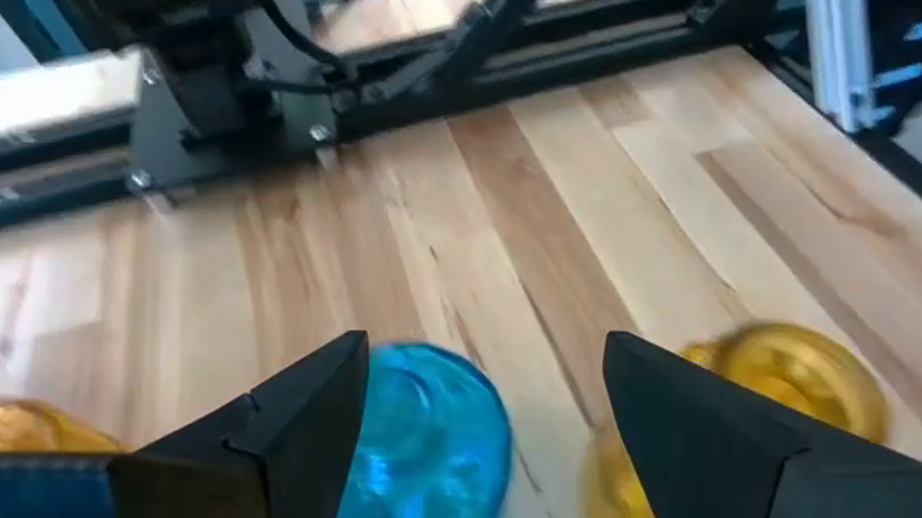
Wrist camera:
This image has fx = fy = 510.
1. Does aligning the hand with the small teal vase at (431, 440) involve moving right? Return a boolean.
False
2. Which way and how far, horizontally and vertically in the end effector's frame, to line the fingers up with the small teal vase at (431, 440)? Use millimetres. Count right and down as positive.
-14, +29
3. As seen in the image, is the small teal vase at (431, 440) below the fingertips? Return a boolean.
True
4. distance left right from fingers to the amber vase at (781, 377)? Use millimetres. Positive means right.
+68
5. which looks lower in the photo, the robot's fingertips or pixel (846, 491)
Pixel (846, 491)
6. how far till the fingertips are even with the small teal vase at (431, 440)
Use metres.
0.007
